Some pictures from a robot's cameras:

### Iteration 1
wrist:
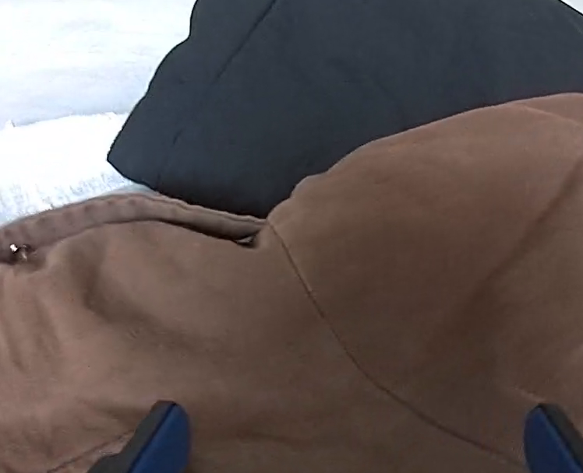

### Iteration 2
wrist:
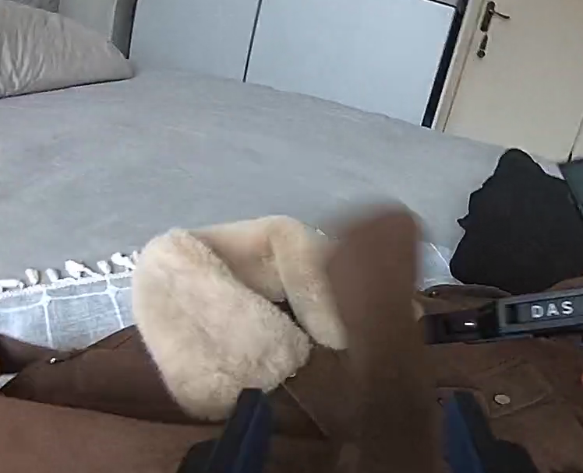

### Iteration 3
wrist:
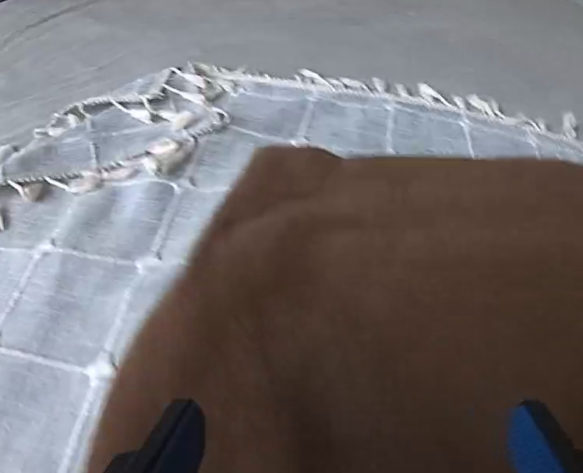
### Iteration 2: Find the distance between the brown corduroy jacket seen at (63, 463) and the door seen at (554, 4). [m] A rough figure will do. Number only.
2.79

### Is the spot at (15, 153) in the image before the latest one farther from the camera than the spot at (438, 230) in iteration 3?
Yes

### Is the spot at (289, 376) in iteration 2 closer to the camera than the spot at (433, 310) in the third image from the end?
No

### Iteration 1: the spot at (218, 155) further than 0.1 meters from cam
Yes

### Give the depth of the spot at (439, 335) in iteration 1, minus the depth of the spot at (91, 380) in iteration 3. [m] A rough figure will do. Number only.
-0.04

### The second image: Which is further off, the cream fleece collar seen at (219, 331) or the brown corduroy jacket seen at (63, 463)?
cream fleece collar

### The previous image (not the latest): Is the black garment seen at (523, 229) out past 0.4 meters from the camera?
Yes

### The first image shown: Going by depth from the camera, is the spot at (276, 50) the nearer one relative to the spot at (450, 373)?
No

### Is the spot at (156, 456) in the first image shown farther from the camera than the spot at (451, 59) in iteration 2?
No

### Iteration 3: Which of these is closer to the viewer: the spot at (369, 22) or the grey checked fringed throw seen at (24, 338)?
grey checked fringed throw seen at (24, 338)

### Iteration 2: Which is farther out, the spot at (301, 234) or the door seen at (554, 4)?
door seen at (554, 4)

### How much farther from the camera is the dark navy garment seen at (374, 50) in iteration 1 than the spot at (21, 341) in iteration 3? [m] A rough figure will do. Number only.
0.06

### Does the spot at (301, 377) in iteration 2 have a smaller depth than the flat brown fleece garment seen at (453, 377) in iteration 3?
No

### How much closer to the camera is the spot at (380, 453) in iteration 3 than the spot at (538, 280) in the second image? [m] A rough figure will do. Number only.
0.41

